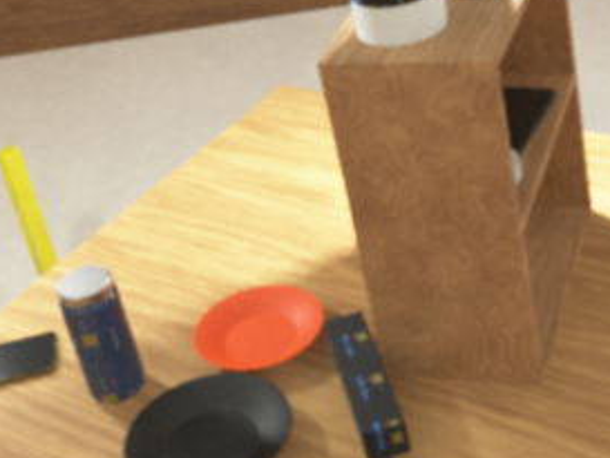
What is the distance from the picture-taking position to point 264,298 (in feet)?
5.045

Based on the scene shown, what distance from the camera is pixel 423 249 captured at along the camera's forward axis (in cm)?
128.5

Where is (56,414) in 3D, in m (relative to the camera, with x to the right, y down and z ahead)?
(-0.280, 0.209, 1.455)

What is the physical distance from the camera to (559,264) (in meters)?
1.481

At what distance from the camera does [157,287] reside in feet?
5.339

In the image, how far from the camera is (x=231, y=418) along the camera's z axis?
138.5 cm

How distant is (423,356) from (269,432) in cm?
18.0

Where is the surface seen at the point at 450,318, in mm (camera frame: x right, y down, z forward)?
(148, 90, 1326)

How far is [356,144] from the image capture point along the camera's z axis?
1238 millimetres

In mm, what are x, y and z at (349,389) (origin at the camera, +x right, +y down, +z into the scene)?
(45, 164, 1333)

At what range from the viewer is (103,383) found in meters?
1.428

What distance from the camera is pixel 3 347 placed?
61.79 inches

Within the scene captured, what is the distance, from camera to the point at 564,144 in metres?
1.525
